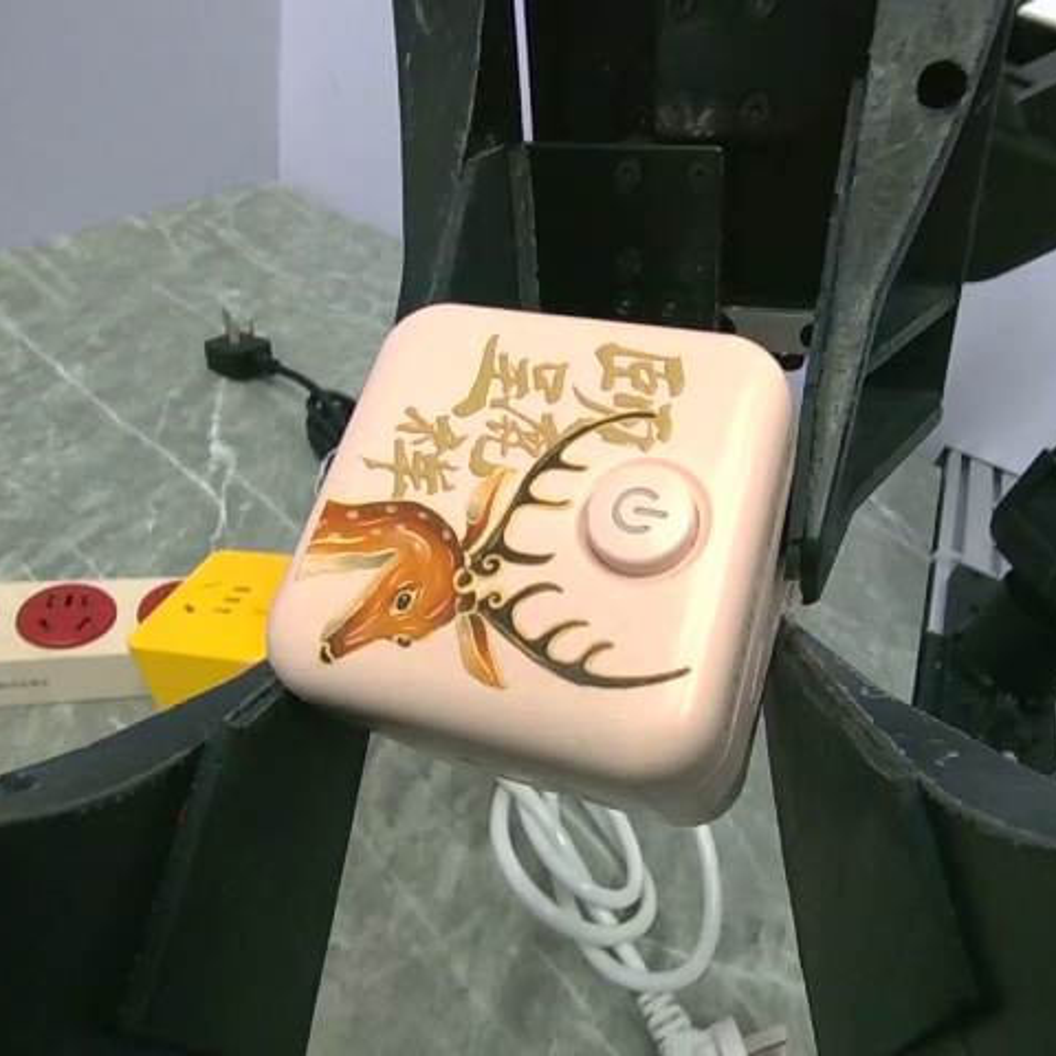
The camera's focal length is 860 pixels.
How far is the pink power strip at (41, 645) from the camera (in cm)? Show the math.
Physical size ≈ 5.0 cm
Endpoints: (39, 584), (43, 702)
Size in pixels = sqrt((43 - 39)^2 + (702 - 584)^2) = 118 px
Depth = focal length * physical size / size in pixels = 860 * 5.0 / 118 = 36.4 cm
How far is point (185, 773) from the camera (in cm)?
8.1
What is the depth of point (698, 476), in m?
0.098
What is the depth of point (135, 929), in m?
0.070
